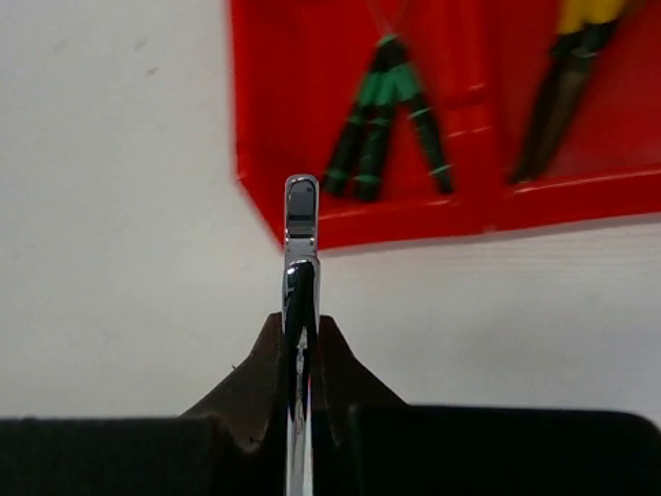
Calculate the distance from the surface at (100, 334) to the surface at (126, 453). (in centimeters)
41.9 cm
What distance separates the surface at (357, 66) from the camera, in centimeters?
33.7 cm
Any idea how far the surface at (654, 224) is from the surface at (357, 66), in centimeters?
18.9 cm
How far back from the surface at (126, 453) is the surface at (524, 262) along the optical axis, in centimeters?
26.8 cm
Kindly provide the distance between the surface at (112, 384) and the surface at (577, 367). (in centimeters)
32.3 cm
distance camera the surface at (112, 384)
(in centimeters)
40.5 cm
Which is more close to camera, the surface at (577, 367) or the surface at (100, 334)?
the surface at (577, 367)
